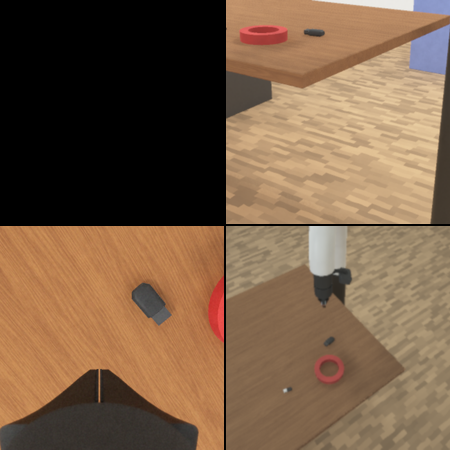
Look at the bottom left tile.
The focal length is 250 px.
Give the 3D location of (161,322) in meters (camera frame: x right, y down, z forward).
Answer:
(0.058, -0.019, 0.294)

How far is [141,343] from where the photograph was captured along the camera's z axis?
0.315 metres

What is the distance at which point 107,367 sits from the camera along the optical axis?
32.3 cm

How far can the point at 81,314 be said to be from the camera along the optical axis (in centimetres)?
29.6

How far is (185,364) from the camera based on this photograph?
33.0 cm

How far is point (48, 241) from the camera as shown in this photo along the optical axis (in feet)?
0.872

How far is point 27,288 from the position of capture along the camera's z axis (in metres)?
0.281

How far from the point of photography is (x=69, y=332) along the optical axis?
303mm

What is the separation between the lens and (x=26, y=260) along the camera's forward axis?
0.888 ft

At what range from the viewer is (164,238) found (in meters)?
0.275

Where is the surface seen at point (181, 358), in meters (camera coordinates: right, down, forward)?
(0.091, 0.026, 0.327)
